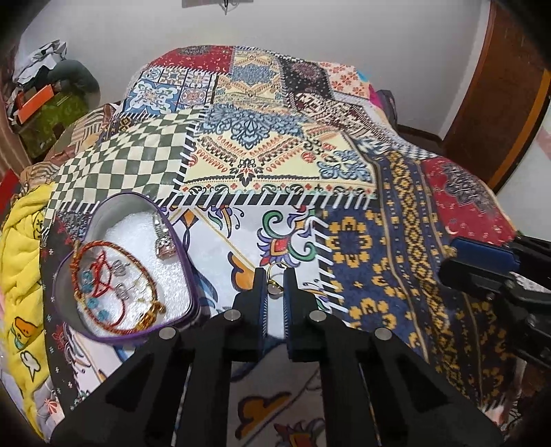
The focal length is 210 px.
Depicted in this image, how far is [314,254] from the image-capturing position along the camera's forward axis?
15.4cm

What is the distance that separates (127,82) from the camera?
0.93 metres

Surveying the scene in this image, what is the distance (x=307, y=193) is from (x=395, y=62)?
164.5cm

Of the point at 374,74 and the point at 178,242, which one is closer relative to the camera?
the point at 178,242

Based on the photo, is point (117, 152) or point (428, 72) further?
point (428, 72)

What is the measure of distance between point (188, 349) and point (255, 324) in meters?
0.03

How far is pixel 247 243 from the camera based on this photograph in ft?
0.50

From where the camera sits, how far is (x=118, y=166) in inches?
6.15

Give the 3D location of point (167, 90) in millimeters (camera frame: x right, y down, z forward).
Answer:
(-258, -311, 382)

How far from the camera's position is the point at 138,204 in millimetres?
118

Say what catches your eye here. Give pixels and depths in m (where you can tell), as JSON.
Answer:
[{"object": "patchwork bedspread", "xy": [282, 165], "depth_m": 0.171}, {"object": "pink stone", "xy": [162, 241], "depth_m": 0.112}, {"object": "pale stone", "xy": [274, 288], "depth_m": 0.134}, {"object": "red-and-gold beaded bracelet", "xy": [114, 285]}, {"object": "purple heart-shaped box", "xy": [103, 335]}]

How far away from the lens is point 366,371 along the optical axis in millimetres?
58

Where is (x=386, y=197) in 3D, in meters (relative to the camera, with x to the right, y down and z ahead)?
(0.106, -0.023, 0.183)

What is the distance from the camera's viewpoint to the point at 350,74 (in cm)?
54.0

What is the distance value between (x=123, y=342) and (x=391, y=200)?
0.778ft

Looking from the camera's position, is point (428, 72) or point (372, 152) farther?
point (428, 72)

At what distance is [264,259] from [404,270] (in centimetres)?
12.2

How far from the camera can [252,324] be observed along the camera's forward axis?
0.253ft
